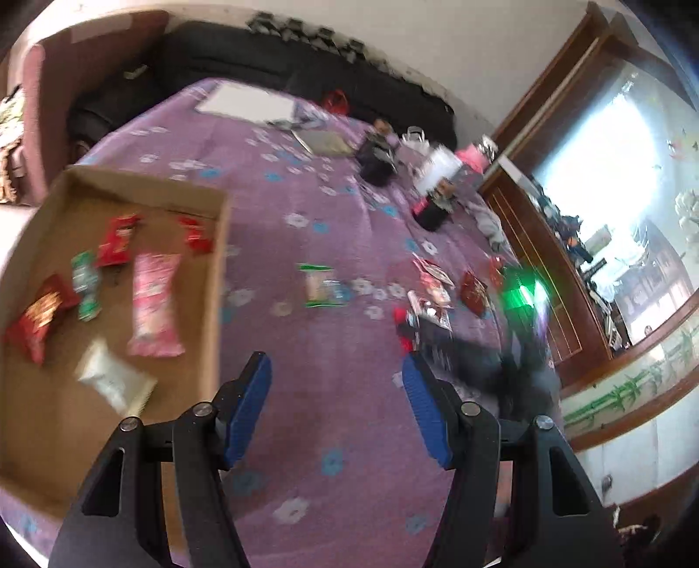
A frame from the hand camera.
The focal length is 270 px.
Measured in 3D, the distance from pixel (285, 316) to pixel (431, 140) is one hundred sixty centimetres.
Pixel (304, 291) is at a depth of twenty-seven centimetres.
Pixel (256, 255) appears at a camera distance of twenty-six centimetres.
